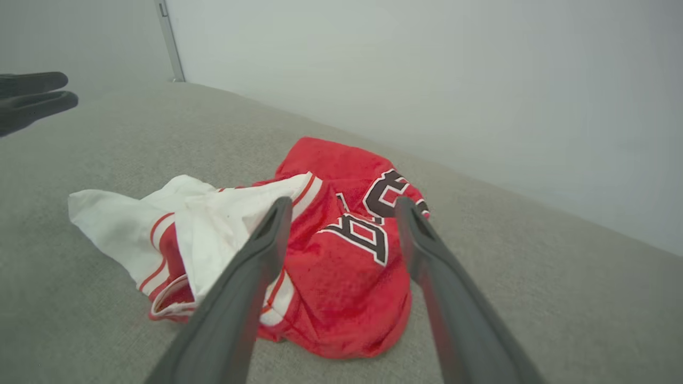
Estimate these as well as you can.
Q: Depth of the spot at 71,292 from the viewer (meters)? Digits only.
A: 0.189
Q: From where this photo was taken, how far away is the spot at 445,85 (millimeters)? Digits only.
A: 509
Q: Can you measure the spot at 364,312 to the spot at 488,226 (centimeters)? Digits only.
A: 16.8
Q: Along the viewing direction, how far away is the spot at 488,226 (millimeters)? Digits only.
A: 271
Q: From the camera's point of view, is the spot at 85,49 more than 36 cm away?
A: yes
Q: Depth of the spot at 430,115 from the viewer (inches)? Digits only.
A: 21.9
